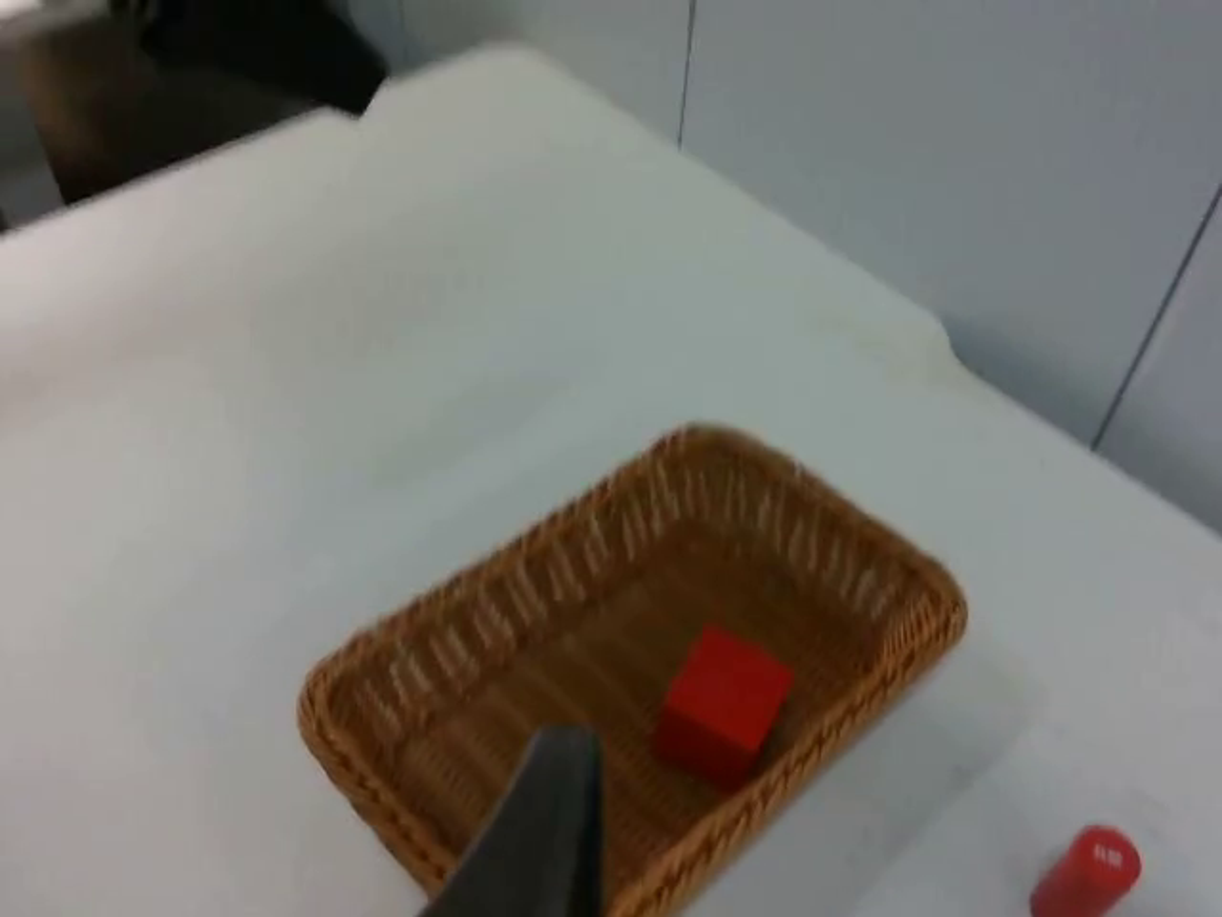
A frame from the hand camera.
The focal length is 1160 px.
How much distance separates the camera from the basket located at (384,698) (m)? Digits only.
0.57

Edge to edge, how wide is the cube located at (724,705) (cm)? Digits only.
5

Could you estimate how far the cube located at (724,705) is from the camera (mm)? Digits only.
539

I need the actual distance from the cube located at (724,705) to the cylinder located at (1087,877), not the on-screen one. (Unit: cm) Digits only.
17

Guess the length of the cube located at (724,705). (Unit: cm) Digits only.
7

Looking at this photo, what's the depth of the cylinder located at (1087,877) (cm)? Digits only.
50

